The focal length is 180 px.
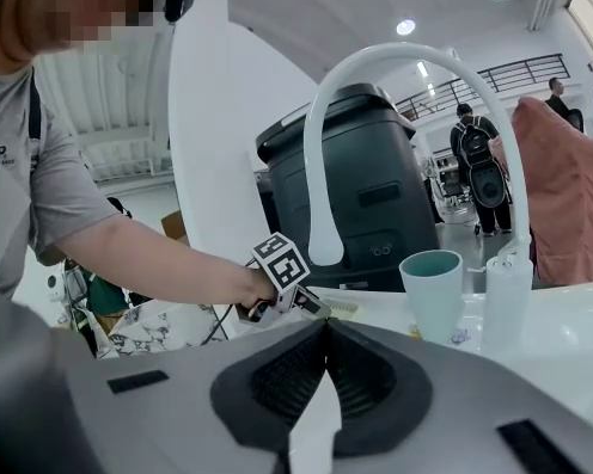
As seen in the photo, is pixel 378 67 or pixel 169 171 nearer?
pixel 169 171

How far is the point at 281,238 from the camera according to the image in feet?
1.096

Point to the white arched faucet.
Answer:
(411,49)

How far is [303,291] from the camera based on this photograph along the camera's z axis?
342 millimetres

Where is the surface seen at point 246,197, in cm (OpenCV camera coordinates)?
(-17.7, -13.8, 63.2)

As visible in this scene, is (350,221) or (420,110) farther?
(420,110)

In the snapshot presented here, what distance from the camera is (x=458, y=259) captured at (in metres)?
0.168

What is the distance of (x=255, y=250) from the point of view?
32.9 cm

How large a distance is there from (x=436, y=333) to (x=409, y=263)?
0.109 m

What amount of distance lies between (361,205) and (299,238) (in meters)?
0.258

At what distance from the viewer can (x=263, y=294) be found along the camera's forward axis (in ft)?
1.017

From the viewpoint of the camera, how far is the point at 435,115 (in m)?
3.569

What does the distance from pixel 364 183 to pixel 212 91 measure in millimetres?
691

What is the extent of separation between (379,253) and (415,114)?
21.366 feet

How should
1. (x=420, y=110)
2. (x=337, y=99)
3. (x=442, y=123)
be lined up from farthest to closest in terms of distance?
(x=420, y=110) → (x=442, y=123) → (x=337, y=99)

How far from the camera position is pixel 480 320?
0.538 ft

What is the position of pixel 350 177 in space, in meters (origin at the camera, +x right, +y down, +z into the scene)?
(0.158, -0.178, 0.499)

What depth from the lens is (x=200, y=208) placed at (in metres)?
0.533
